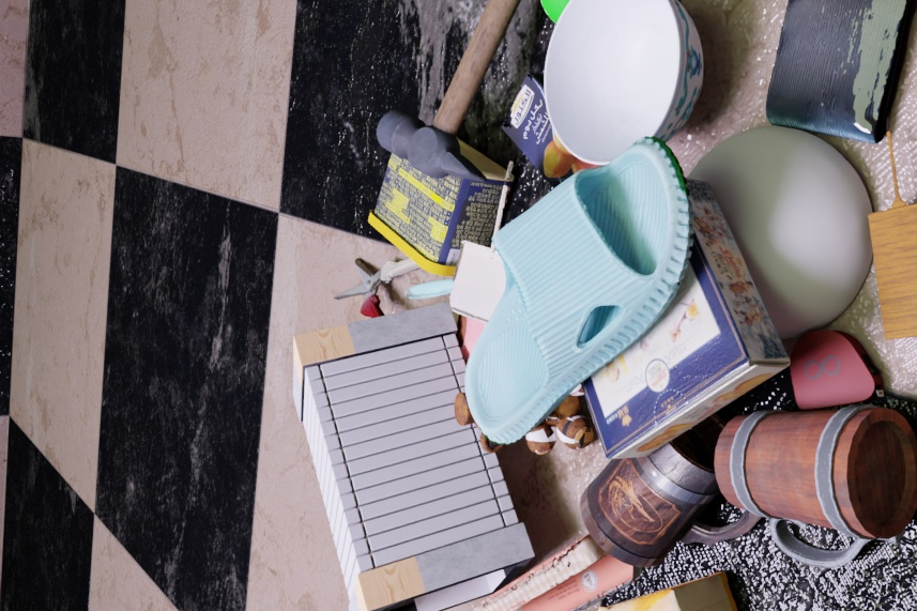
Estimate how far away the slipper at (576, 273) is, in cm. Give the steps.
Opposite edges: (464, 379), (687, 189)
Physical span parallel to the image plane ≈ 20.1 cm
Span in pixels = √((687 − 464)² + (379 − 189)²) = 293 px
Focal length ≈ 980 px
Depth = focal length × physical span / span in pixels = 980 × 20.1 / 293 = 67.2 cm
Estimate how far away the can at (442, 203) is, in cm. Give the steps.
Opposite edges: (461, 140), (418, 264)
Physical span parallel to the image plane ≈ 12.9 cm
Span in pixels = √((461 − 418)² + (264 − 140)²) = 131 px
Depth = focal length × physical span / span in pixels = 980 × 12.9 / 131 = 96.5 cm
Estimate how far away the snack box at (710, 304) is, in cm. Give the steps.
Opposite edges: (689, 180), (777, 374)
Physical span parallel to the image plane ≈ 14.5 cm
Span in pixels = √((777 − 689)² + (374 − 180)²) = 213 px
Depth = focal length × physical span / span in pixels = 980 × 14.5 / 213 = 66.7 cm
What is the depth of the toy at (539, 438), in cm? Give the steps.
Opposite edges: (457, 422), (594, 425)
Physical span parallel to the image plane ≈ 11.7 cm
Span in pixels = √((594 − 457)² + (425 − 422)²) = 137 px
Depth = focal length × physical span / span in pixels = 980 × 11.7 / 137 = 83.7 cm
